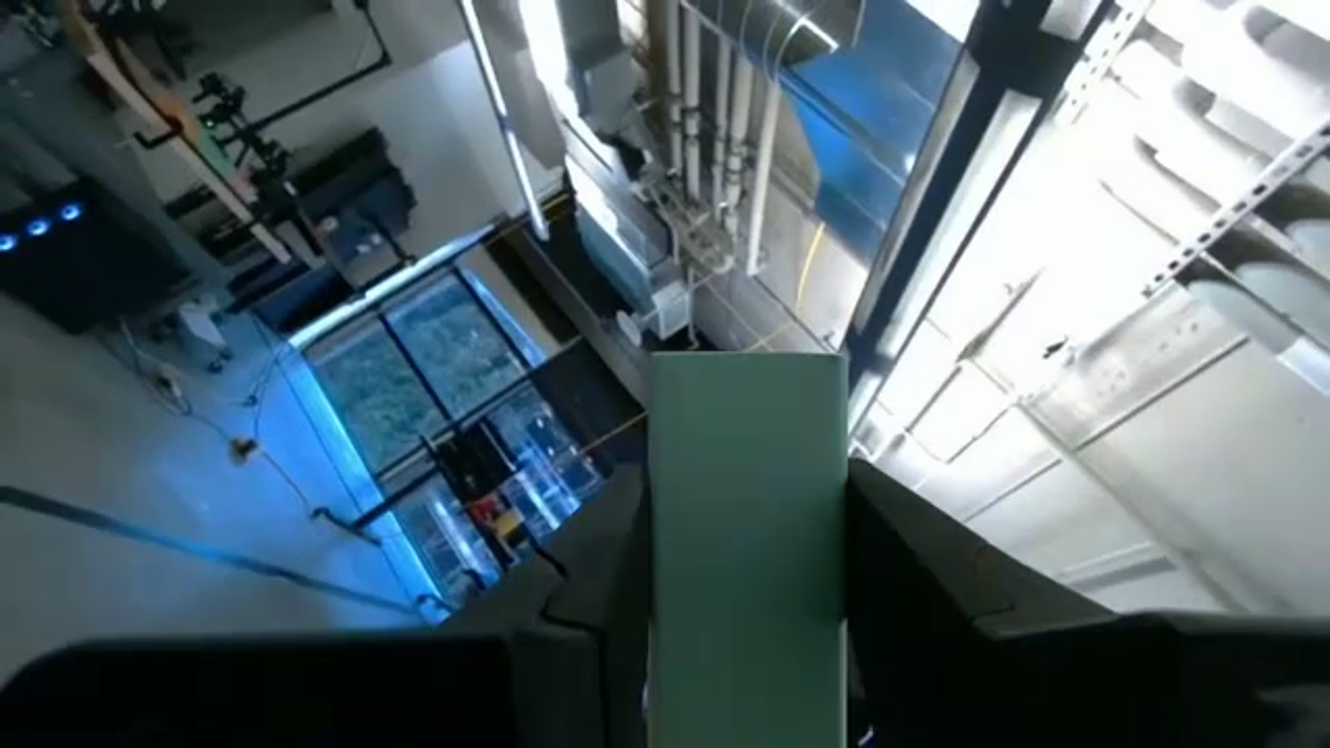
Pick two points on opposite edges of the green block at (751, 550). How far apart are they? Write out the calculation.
True span ≈ 2.6 cm
Edge pixels: (653, 550), (840, 550)
Apparent span = 840 - 653 = 187 px
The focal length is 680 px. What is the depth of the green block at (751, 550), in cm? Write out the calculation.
Depth = focal length × true span / apparent span = 680 × 2.6 / 187 = 9.5 cm
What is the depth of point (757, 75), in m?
3.246
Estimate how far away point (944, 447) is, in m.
3.727
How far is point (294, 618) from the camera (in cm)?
306.4
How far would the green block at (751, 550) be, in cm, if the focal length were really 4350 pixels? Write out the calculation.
Depth = focal length × true span / apparent span = 4350 × 2.6 / 187 = 60.5 cm
